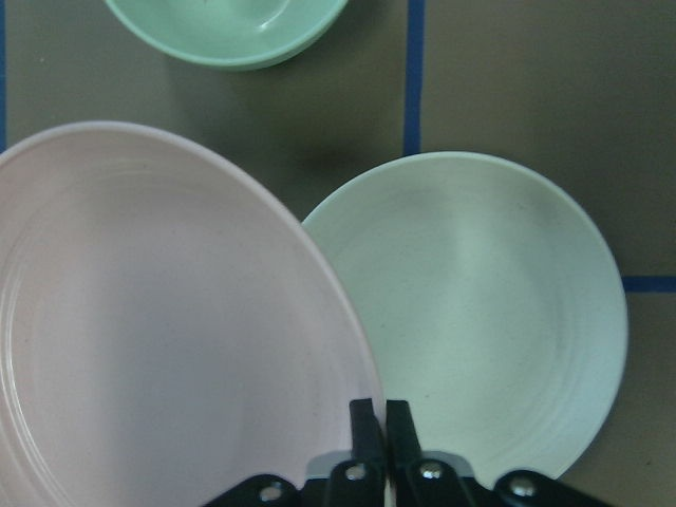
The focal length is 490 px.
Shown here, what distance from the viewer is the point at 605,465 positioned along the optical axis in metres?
0.298

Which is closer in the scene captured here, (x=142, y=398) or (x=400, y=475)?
(x=400, y=475)

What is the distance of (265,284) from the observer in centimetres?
17.3

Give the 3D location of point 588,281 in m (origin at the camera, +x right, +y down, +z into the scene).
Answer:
(0.133, 0.016, 0.264)

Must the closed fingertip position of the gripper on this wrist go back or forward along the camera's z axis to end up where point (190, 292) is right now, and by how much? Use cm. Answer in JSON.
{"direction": "forward", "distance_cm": 1.9}

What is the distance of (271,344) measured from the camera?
0.579ft

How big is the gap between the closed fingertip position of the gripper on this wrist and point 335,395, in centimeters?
2.0

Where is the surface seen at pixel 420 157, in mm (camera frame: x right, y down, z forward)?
(41, -49, 254)

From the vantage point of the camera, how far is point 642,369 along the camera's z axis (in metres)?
0.297

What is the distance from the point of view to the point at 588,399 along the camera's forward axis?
26.5cm

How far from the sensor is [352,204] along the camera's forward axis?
267 millimetres

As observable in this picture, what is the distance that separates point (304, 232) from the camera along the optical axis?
0.160m

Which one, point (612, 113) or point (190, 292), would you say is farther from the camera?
point (612, 113)

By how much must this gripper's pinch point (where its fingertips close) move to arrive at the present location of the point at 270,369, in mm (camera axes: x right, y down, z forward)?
(-38, -16, 18)

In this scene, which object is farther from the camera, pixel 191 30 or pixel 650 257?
pixel 650 257

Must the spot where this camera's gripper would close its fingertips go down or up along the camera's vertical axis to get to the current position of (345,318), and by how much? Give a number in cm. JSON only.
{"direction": "up", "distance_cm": 3.7}

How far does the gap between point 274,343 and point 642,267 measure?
238 millimetres

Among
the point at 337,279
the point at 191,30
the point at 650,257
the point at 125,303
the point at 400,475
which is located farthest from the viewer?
the point at 650,257

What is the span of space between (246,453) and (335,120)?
0.185m

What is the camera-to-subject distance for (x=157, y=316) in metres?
0.183

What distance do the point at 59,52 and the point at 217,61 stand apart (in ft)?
0.362

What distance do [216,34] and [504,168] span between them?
175 millimetres

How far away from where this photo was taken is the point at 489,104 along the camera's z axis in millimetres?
286

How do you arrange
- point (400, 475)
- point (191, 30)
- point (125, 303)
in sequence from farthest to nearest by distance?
point (191, 30)
point (125, 303)
point (400, 475)

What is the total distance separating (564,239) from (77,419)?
0.819 feet

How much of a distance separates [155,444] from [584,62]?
30.0cm

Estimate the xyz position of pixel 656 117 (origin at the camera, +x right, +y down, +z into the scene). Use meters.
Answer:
(0.186, -0.080, 0.289)
